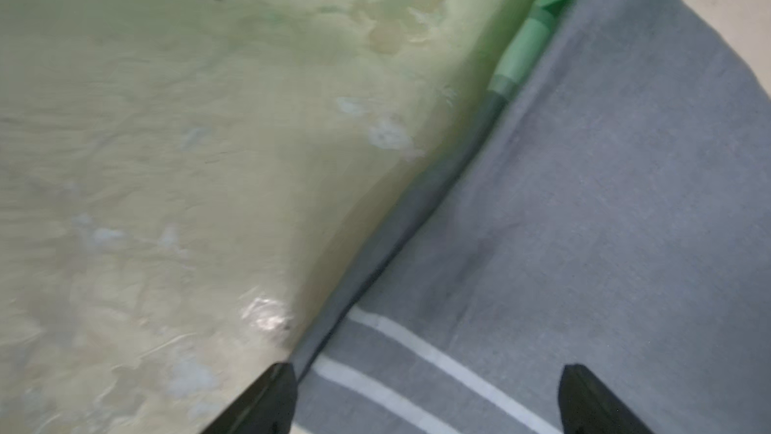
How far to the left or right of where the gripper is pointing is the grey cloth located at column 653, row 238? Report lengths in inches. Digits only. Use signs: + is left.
-4.1
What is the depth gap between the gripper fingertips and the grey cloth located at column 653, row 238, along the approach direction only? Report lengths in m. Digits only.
0.068
